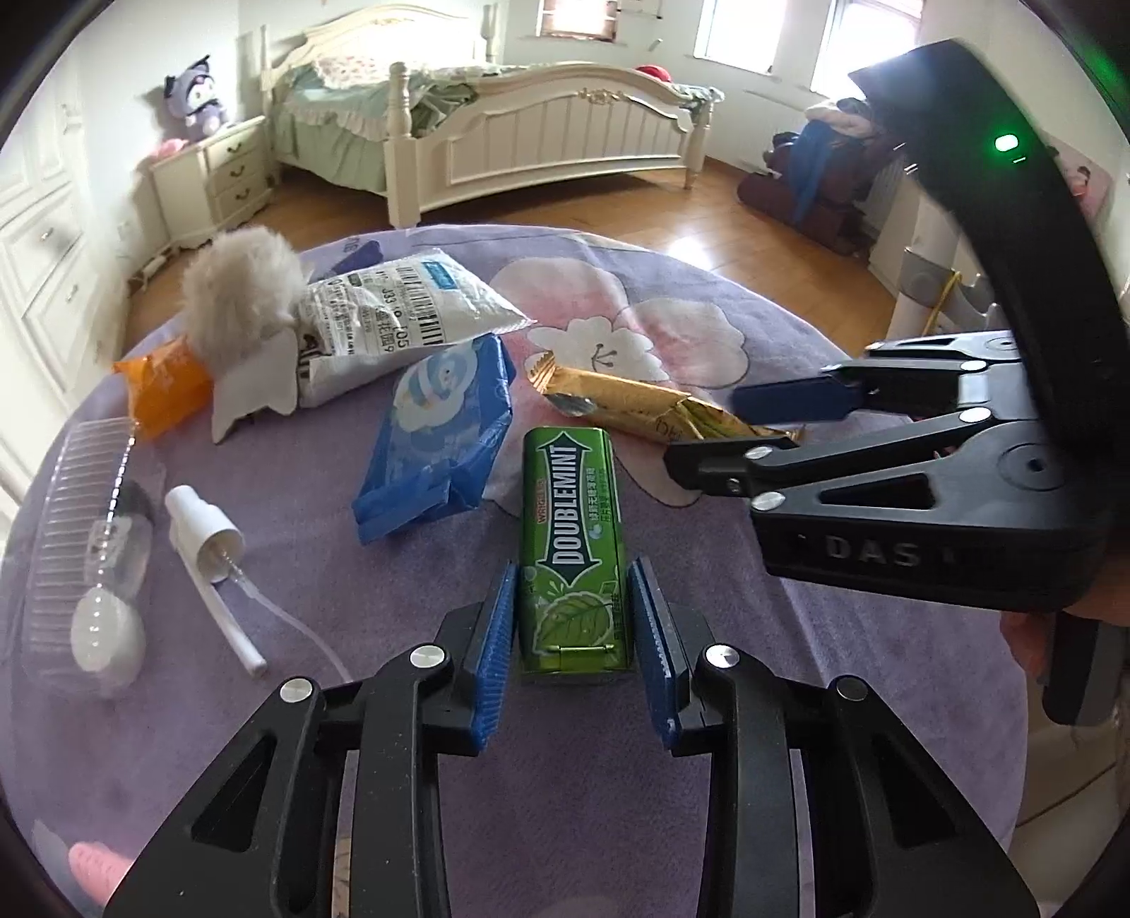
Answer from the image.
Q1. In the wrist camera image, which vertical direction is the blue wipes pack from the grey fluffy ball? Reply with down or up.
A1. Down.

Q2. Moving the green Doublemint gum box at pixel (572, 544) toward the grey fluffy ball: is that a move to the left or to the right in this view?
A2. Left.

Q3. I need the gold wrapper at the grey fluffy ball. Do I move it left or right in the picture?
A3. Left.

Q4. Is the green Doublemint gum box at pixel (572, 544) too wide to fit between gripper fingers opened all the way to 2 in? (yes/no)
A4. No.

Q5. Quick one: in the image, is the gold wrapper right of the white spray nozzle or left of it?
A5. Right.

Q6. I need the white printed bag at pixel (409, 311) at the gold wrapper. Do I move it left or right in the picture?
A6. Right.

